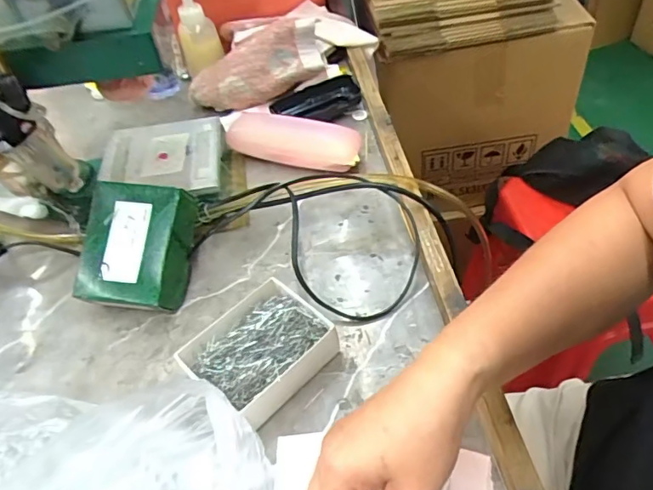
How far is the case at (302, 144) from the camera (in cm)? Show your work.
Edge pixels: (225, 130), (359, 152)
Physical size ≈ 15.3 cm
Apparent size = sqrt((359 - 225)^2 + (152 - 130)^2) = 136 px
Focal length ≈ 510 px
Depth = focal length * physical size / apparent size = 510 * 15.3 / 136 = 57.4 cm
